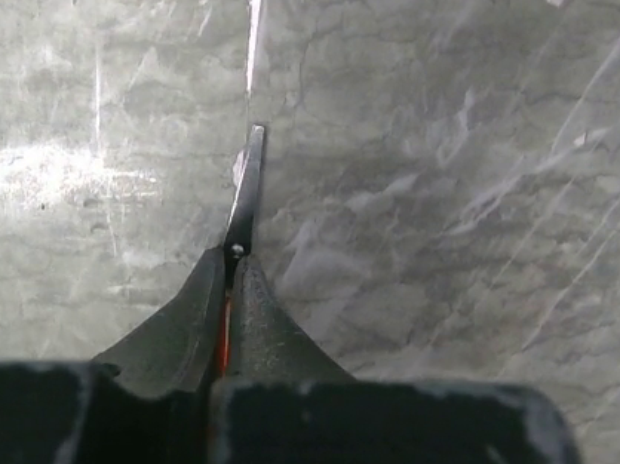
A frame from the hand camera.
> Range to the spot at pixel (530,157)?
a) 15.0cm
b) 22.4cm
a
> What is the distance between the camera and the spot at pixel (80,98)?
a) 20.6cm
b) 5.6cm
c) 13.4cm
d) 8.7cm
c
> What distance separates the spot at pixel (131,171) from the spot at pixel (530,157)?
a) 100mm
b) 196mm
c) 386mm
a
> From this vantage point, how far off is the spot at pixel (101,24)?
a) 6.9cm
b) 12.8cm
b
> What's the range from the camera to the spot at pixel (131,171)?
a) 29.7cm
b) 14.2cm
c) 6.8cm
b
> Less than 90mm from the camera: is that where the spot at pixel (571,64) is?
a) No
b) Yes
a
